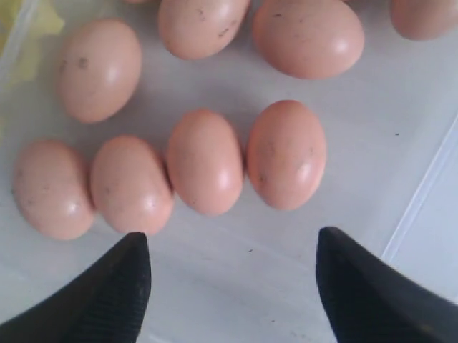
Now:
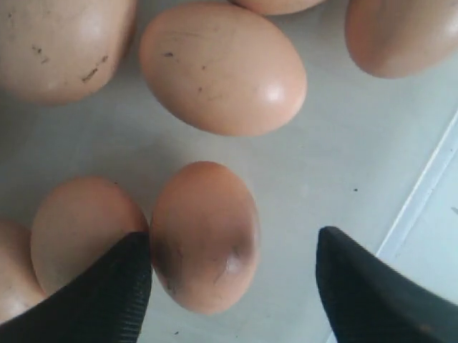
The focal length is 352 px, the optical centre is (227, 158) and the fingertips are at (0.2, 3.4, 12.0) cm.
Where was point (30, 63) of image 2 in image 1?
[193, 20]
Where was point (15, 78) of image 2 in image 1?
[180, 32]
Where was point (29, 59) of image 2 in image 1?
[194, 18]
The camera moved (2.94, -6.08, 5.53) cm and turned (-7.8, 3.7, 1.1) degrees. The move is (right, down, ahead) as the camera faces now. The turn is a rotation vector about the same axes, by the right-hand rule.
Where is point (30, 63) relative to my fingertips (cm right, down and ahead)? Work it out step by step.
Match in image 1: (193, 20)
Lens distortion: small
With the camera's turn undone = (193, 20) rotated by (7.8, -3.7, -1.1) degrees = (163, -39)
Shift in x = 163 − 30 = 133 px
Pixels from centre = 163 − 227 = -64 px
Depth = (focal length × move right − pixels from centre × move ahead) / shift = (352 × 2.94 − (-64) × 5.53) / 133 = (1034.88 − (-353.92)) / 133 = 1388.8 / 133 = 10.4 cm
Right of the camera = (x − centre x) × depth / focal length = (30 − 227) × 10.4 / 352 = -5.8 cm
Down from the camera = (y − centre y) × depth / focal length = (63 − 158) × 10.4 / 352 = -2.8 cm
Offset = (right, down, depth) − fingertips = (-5.8, -2.8, 10.4) − (0.2, 3.4, 12.0) = (-6.0, -6.2, -1.6) cm
Is that point where the fingertips would close? no
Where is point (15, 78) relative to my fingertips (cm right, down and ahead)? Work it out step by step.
Match in image 1: (180, 32)
Lens distortion: small
With the camera's turn undone = (180, 32) rotated by (7.8, -3.7, -1.1) degrees = (150, -26)
Shift in x = 150 − 15 = 135 px
Pixels from centre = 150 − 227 = -77 px
Depth = (focal length × move right − pixels from centre × move ahead) / shift = (352 × 2.94 − (-77) × 5.53) / 135 = (1034.88 − (-425.81)) / 135 = 1460.69 / 135 = 10.8 cm
Right of the camera = (x − centre x) × depth / focal length = (15 − 227) × 10.8 / 352 = -6.5 cm
Down from the camera = (y − centre y) × depth / focal length = (78 − 158) × 10.8 / 352 = -2.5 cm
Offset = (right, down, depth) − fingertips = (-6.5, -2.5, 10.8) − (0.2, 3.4, 12.0) = (-6.7, -5.9, -1.2) cm
Is that point where the fingertips would close? no
